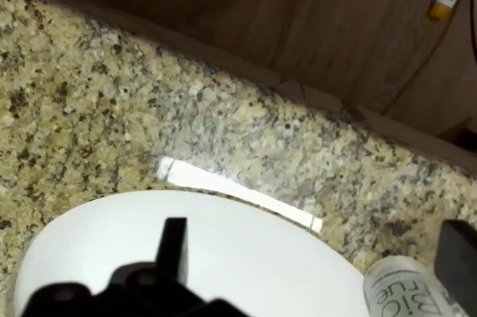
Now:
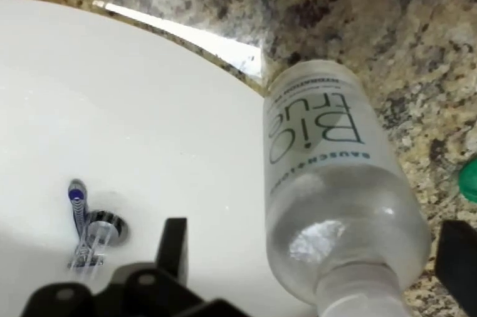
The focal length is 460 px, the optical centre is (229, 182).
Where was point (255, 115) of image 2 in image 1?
[353, 284]
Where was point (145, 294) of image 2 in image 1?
on the gripper
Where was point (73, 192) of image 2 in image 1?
out of view
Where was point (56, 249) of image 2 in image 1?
out of view
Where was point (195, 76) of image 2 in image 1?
[317, 254]
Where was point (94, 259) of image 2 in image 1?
out of view
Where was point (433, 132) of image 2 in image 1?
out of view
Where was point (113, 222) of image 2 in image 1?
out of view
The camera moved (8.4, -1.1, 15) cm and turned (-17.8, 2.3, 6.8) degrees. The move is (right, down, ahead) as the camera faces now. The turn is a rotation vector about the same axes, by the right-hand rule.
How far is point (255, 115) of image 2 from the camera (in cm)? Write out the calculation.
Same point in image 1: (353, 284)
Lens distortion: small
Without the rotation = (353, 284) rotated by (17.8, -2.3, -6.8) degrees = (334, 125)
Parallax in x = 334 - 255 = 79 px
Pixels from centre = 334 - 229 = 105 px
Depth = (focal length · move right - pixels from centre · move ahead) / parallax = (460 · 8.4 - 105 · 15) / 79 = (3864 - 1575) / 79 = 2289 / 79 = 29.0 cm
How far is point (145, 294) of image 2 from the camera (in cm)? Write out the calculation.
Same point in image 1: it moves with the camera, so can't triangulate
Depth ≈ 10.8 cm
